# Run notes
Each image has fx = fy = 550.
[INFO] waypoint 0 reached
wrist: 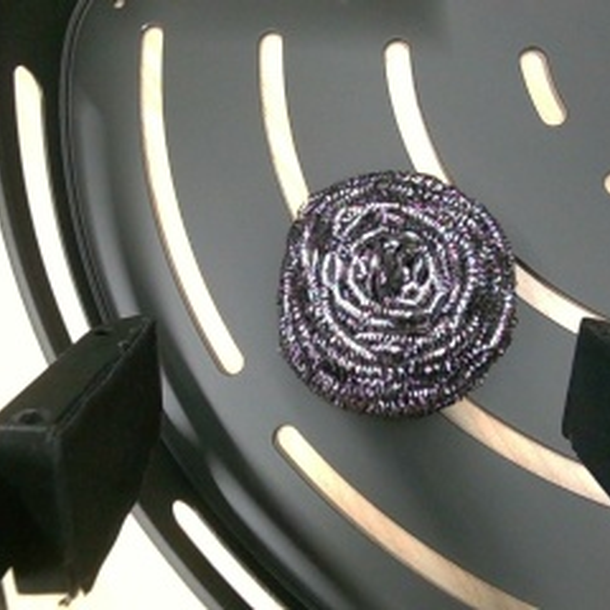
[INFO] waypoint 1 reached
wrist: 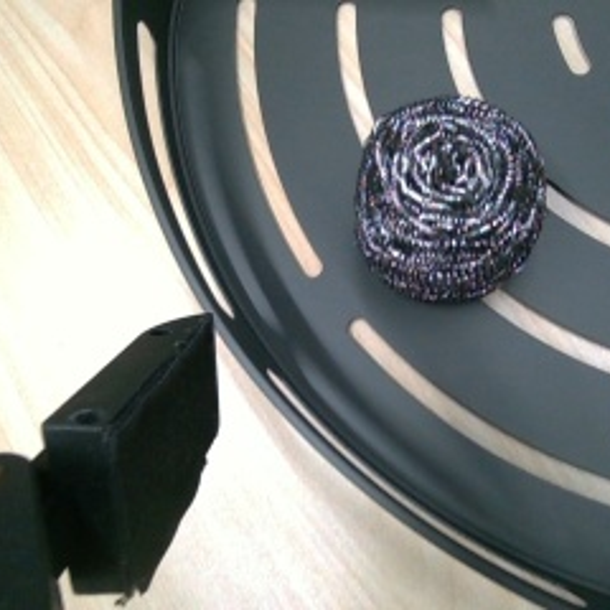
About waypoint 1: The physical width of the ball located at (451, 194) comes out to 2.1 inches.
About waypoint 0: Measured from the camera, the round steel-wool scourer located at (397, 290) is 4.8 inches away.
